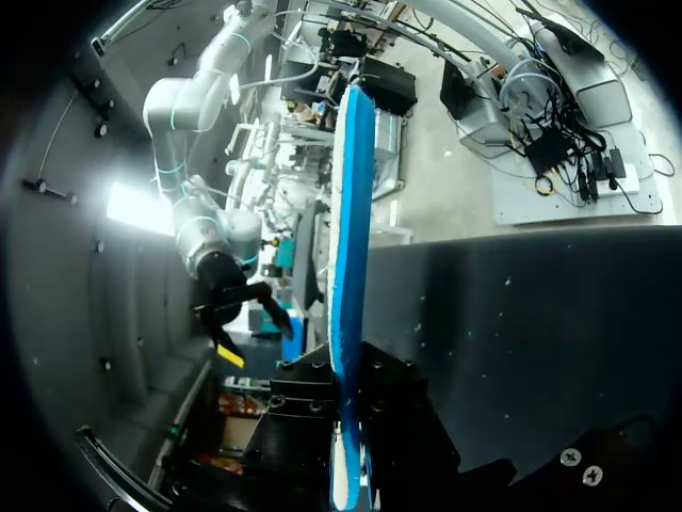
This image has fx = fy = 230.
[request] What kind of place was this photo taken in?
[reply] A cluttered lab or workshop
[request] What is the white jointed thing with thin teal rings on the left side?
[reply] It is a robot arm with a black gripper on its end.
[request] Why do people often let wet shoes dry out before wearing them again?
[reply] Damp shoes are uncomfortable and can start to smell.
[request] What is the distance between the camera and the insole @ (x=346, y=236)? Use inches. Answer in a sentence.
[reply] The depth of the insole @ (x=346, y=236) is 2.6 inches.
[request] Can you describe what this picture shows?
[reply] A black gripper holds up a long, thin blue and white item seen edge-on, with a white robot arm, a dark work surface and a cluttered room with cables around it.
